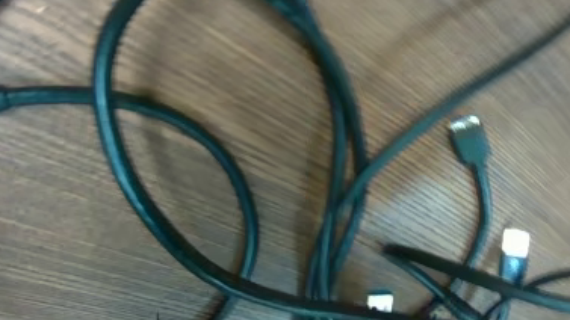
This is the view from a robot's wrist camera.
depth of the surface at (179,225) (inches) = 7
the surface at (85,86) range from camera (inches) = 6
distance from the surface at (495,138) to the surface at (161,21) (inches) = 7
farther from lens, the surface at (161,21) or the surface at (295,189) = surface at (295,189)
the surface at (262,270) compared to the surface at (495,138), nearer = surface at (262,270)
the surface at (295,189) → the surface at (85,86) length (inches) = 4
